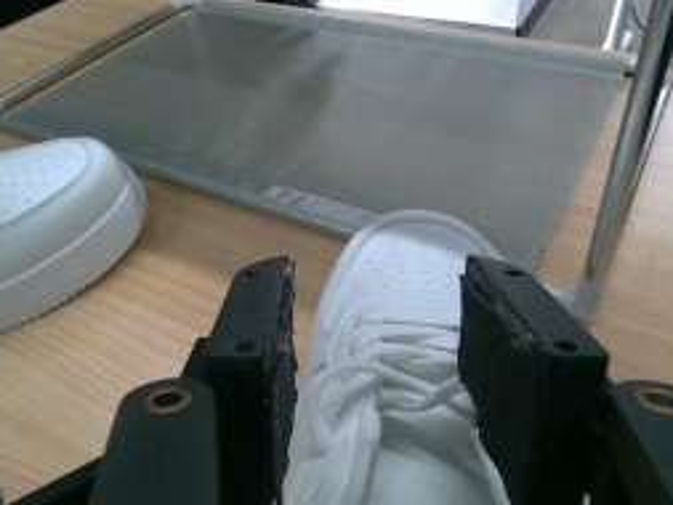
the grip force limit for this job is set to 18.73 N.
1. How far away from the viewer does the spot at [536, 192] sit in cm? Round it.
Around 35 centimetres.
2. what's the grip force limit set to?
18.73 N
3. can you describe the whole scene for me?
two white shoes sit on a light wood-grain surface, one of them between the black jaws of a gripper. behind them is a rack with metal bars and a greyish sheet of mesh or fabric stretched across it. something white and partly cut off is visible at the top edge.
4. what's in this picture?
a black two-fingered gripper is positioned around a white lace-up shoe on a wooden surface, with a second white shoe off to the left.
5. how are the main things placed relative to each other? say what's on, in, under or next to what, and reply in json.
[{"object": "left white shoe", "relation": "on", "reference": "wooden surface"}, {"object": "laced white shoe", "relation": "next to", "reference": "grey metal-framed rack"}]
